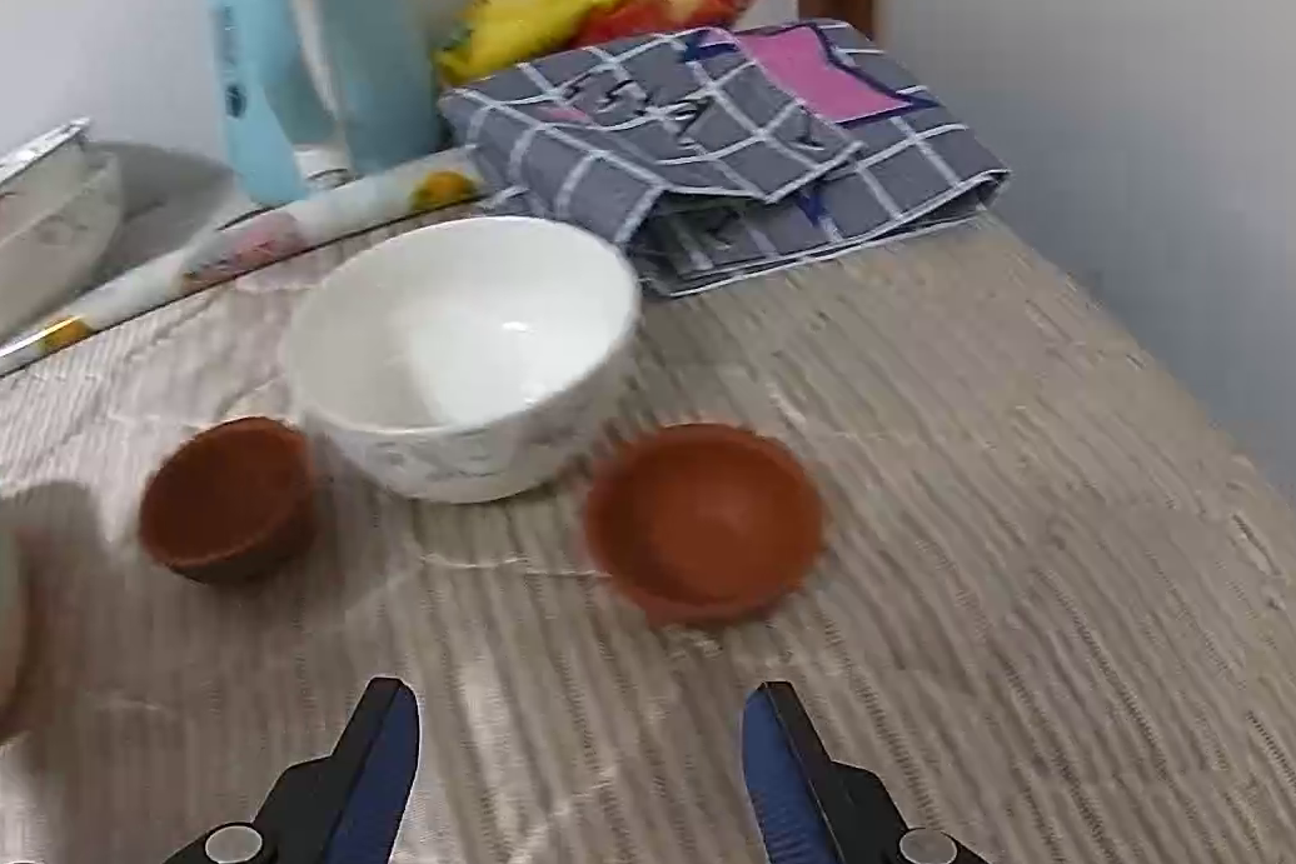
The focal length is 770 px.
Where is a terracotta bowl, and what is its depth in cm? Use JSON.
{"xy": [701, 515], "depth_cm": 24.6}
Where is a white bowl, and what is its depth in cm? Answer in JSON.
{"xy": [464, 358], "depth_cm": 29.5}
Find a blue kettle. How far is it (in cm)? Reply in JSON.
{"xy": [353, 30], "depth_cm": 37.7}
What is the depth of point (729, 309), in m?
0.333
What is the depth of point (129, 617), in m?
0.256
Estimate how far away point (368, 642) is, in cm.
24.0
